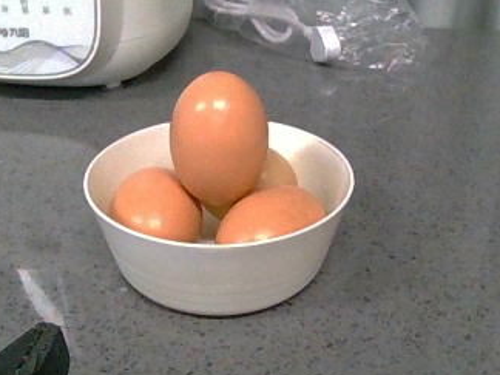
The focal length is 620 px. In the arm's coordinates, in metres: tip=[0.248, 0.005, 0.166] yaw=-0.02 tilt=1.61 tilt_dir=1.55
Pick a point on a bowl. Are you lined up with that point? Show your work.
Bowl: at (204, 278)
Where the gripper would land, going straight down: below the picture
Error right in the picture: about -0.029 m
Error up in the picture: about 0.120 m
Picture right, in the arm's axes = (cos(yaw), sin(yaw)) = (cos(-0.02), sin(-0.02)) = (1.000, -0.020)
Picture up, in the arm's axes = (-sin(yaw), cos(yaw)) = (0.020, 1.000)
Move = error right * picture right + error up * picture up = -0.029 * (1.000, -0.020) + 0.120 * (0.020, 1.000) = (-0.027, 0.121) m
Target = tip + move = (0.248, 0.005) + (-0.027, 0.121) = (0.221, 0.126) m
Length of the move = sqrt((-0.027)^2 + 0.121^2) = 0.124 m
Lined up (within 0.02 m)? 0.124 >= 0.02, so no
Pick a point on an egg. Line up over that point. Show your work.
Egg: at (153, 204)
Where the gripper would land, going straight down: below the picture
Error right in the picture: about -0.053 m
Error up in the picture: about 0.156 m
Picture right, in the arm's axes = (cos(yaw), sin(yaw)) = (cos(-0.02), sin(-0.02)) = (1.000, -0.020)
Picture up, in the arm's axes = (-sin(yaw), cos(yaw)) = (0.020, 1.000)
Move = error right * picture right + error up * picture up = -0.053 * (1.000, -0.020) + 0.156 * (0.020, 1.000) = (-0.050, 0.157) m
Target = tip + move = (0.248, 0.005) + (-0.050, 0.157) = (0.198, 0.162) m
Length of the move = sqrt((-0.050)^2 + 0.157^2) = 0.165 m
Already lined up (within 0.02 m)? 0.165 >= 0.02, so no
